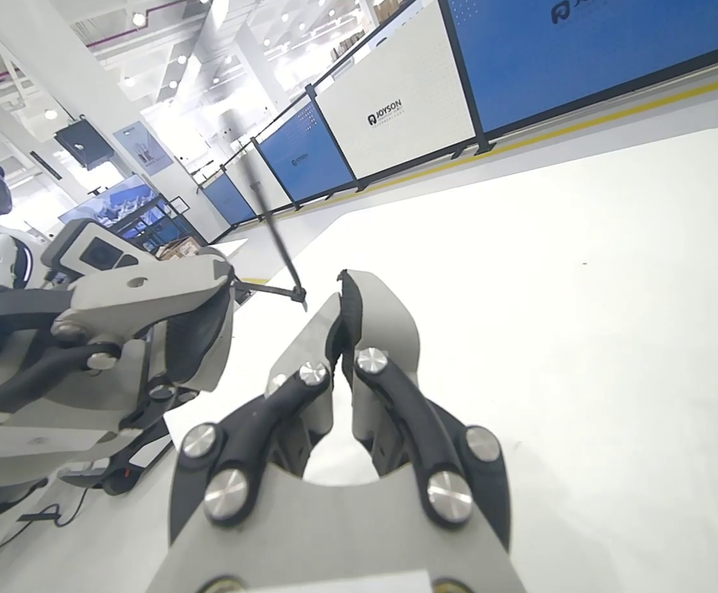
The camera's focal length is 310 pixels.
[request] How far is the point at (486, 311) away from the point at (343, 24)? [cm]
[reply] roughly 597.6 cm
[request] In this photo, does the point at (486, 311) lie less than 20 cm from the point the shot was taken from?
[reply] no
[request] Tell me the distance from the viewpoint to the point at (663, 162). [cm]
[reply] Close to 30.9 cm.
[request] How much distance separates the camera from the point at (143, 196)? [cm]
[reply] It's about 359.4 cm away.
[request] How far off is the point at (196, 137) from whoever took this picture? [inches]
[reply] Maybe 190.7 in.
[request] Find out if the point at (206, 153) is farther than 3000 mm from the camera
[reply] yes
